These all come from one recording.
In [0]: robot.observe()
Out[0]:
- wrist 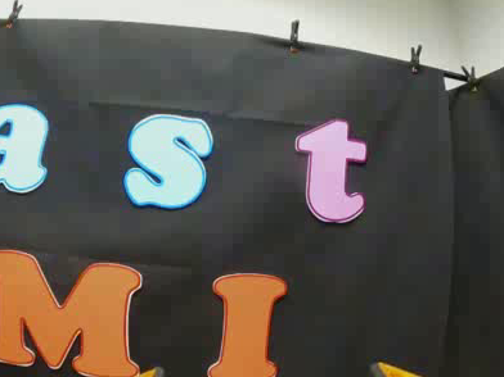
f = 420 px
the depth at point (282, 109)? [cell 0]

39.8 in.

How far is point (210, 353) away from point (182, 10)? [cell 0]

72.2 in.

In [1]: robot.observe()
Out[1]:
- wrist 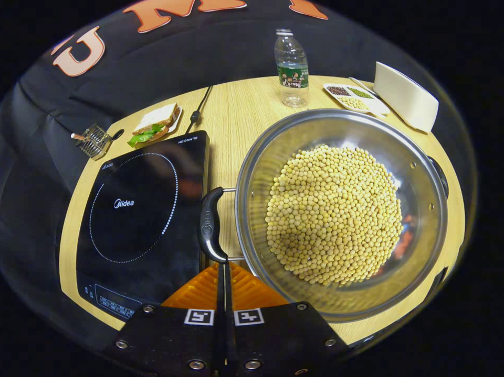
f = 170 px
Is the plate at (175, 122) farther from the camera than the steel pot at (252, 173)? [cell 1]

Yes.

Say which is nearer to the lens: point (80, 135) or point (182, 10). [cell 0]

Point (80, 135).

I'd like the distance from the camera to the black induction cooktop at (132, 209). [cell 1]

7.1 in.

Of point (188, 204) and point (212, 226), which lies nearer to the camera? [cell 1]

Point (212, 226).

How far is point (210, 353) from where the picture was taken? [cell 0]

33.6 in.

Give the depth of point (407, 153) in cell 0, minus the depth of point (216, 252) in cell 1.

37.1 in.

